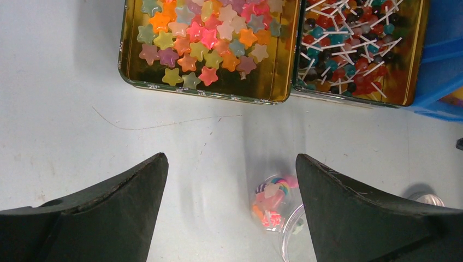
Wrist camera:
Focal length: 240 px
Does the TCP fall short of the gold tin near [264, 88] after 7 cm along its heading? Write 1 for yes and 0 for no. 1
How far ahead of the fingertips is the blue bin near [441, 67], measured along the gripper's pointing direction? 15.0 cm
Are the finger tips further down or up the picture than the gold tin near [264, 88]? down
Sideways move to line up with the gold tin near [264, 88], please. right 4.2 cm
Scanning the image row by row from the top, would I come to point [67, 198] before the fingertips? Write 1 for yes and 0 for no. 0
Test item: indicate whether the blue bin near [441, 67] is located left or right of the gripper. right
